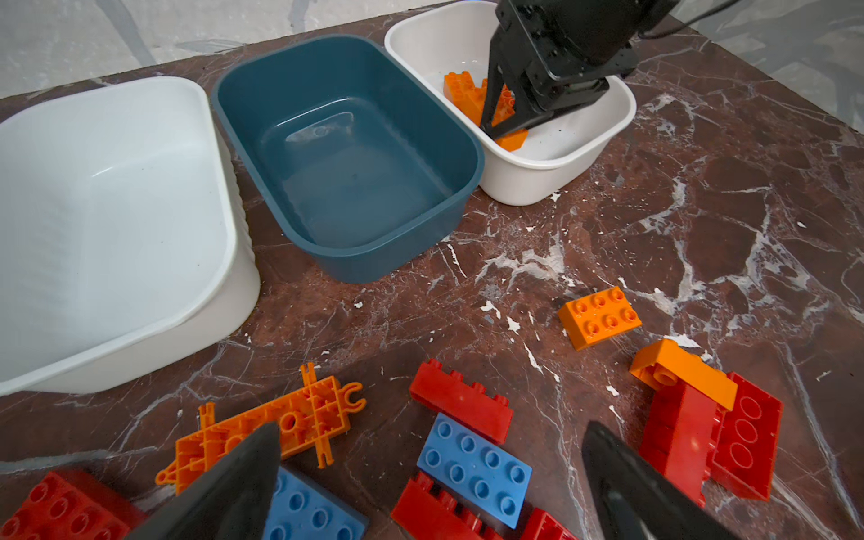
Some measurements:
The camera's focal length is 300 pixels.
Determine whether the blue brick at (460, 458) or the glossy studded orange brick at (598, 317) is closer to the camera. The blue brick.
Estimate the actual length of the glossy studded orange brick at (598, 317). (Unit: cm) ~5.2 centimetres.
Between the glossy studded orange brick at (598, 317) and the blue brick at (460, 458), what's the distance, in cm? ~13.9 centimetres.
